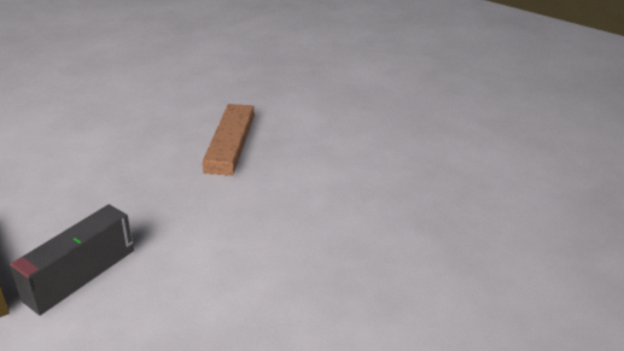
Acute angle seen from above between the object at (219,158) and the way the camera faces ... 4°
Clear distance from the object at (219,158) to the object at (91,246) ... 8.4 centimetres
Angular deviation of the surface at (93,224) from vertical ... 90°
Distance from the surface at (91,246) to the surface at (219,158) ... 12.1 centimetres
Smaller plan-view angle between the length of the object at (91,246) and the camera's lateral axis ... 55°
